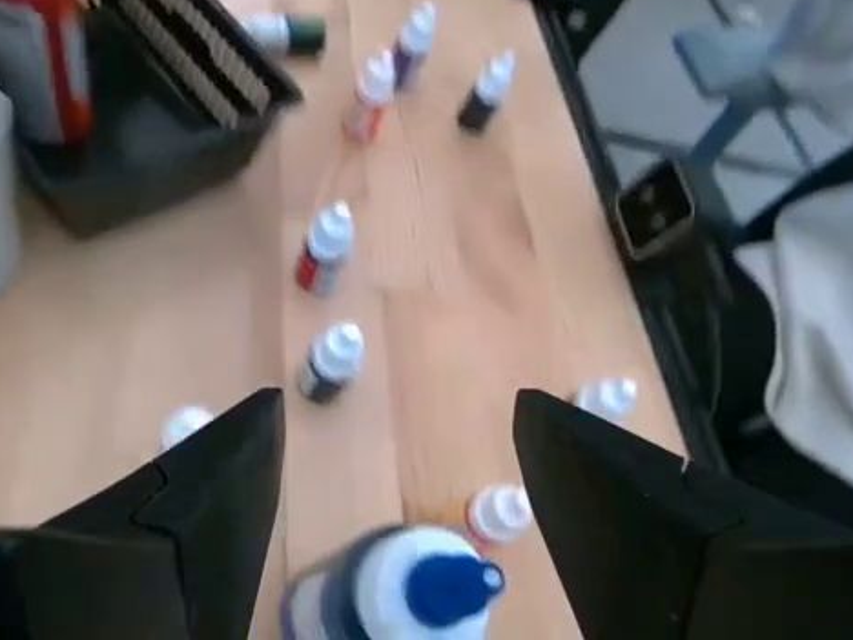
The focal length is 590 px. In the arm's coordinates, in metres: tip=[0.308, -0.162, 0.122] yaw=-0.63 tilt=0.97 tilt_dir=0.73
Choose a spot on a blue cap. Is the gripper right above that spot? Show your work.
Blue cap: at (411, 595)
Spot straight below the gripper: (275, 561)
Offset right in the image ≈ 0.012 m
Offset up in the image ≈ -0.026 m
Image right, in the arm's axes = (cos(yaw), sin(yaw)) = (cos(-0.63), sin(-0.63)) = (0.808, -0.589)
Image up, in the arm's axes = (-sin(yaw), cos(yaw)) = (0.589, 0.808)
Move = offset right × image right + offset up × image up = 0.012 × (0.808, -0.589) + (-0.026) × (0.589, 0.808) = (-0.006, -0.028) m
Target = tip + move = (0.308, -0.162) + (-0.006, -0.028) = (0.302, -0.190) m
Distance to move = √((-0.006)² + (-0.028)²) = 0.029 m
Lined up (within 0.02 m)? 0.029 ≥ 0.02, so no
